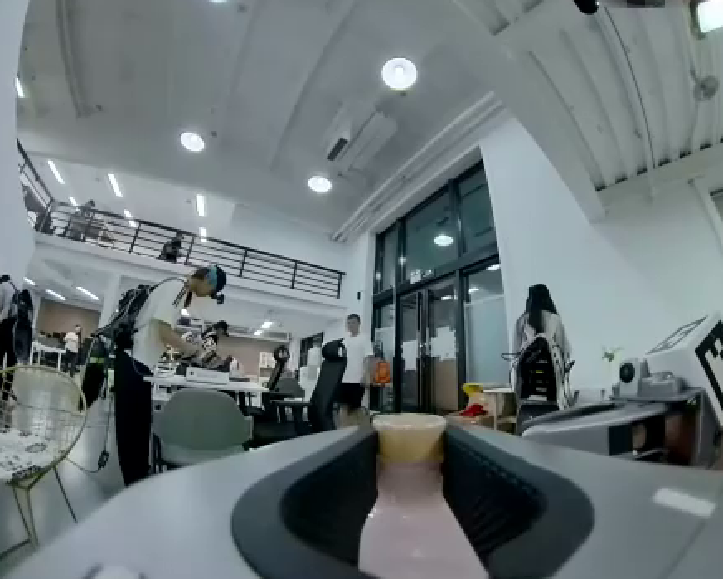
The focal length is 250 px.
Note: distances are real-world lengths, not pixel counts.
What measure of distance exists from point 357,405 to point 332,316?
11.669 ft

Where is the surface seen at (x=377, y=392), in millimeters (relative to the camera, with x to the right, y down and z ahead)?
(301, 2299, 5336)

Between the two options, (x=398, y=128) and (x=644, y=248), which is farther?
(x=398, y=128)

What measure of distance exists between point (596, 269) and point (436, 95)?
13.303ft

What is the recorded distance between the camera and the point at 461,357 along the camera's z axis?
11.892 ft

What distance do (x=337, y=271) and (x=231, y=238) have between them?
2840 mm

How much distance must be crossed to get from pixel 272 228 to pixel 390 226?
10.175ft

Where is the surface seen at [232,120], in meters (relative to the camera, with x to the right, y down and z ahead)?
(-2.857, -3.580, 4.742)

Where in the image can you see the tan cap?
(410,440)

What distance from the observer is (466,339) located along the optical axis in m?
3.69

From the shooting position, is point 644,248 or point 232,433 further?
point 644,248

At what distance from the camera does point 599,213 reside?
6.038 ft

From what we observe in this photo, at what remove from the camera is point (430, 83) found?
12.090 ft

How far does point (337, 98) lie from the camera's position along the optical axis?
14.110ft

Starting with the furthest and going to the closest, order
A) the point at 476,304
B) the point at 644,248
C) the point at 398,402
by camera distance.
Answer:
1. the point at 398,402
2. the point at 476,304
3. the point at 644,248

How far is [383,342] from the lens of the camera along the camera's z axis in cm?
543.4

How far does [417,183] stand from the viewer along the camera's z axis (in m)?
5.07

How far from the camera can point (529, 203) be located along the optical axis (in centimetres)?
271.6

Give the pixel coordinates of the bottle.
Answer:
[422,551]
